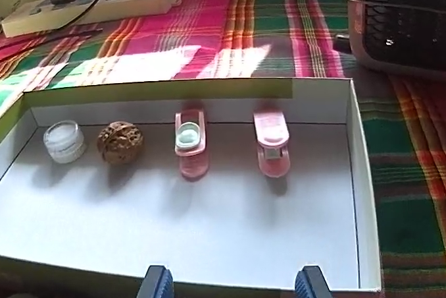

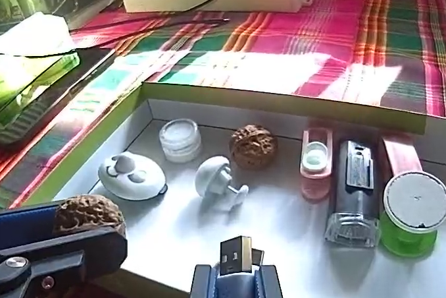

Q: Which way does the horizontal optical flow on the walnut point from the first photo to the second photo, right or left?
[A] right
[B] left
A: [A]
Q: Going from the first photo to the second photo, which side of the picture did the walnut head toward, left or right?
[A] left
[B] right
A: [B]
